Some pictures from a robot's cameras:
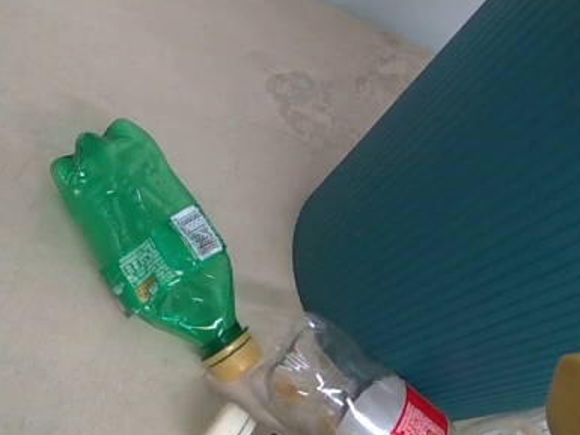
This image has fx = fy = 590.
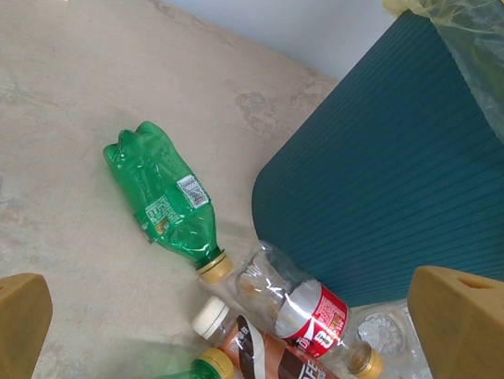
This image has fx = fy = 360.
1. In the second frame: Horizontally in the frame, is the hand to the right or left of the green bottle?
right
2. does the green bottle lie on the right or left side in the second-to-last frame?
left
